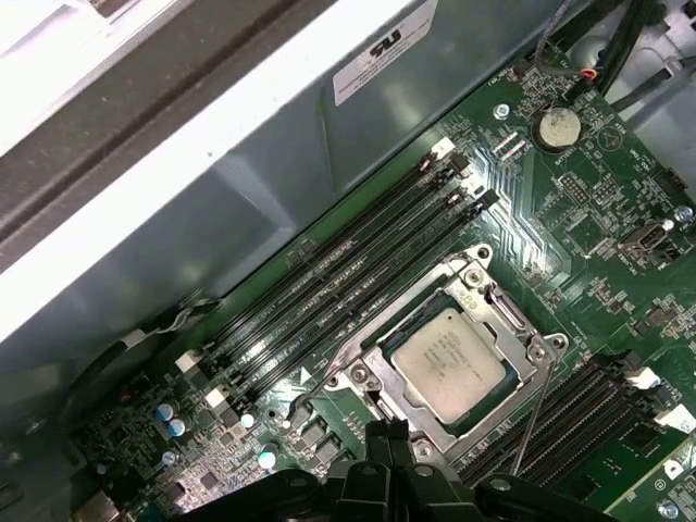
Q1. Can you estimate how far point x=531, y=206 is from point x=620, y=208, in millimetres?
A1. 44 millimetres

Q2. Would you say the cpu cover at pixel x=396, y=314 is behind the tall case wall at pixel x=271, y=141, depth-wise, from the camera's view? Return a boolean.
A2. True

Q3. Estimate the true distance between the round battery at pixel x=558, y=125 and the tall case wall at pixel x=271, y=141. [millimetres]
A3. 163 millimetres

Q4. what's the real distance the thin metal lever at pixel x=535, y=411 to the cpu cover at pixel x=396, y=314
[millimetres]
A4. 79 millimetres

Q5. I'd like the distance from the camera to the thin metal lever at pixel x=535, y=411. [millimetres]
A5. 201 millimetres

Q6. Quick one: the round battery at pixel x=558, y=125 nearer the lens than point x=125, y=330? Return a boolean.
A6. False

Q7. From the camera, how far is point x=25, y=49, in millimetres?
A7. 228 millimetres

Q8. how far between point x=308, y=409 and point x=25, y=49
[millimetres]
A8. 240 millimetres

